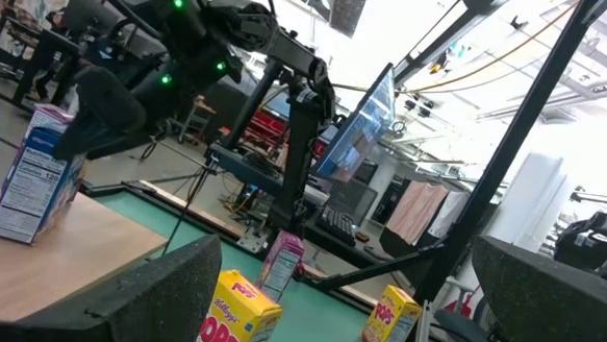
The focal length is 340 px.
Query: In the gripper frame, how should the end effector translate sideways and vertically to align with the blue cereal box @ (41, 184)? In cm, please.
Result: 29.9 centimeters left / 5.6 centimeters down
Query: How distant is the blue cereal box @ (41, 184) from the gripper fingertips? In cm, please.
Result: roughly 38.1 centimeters
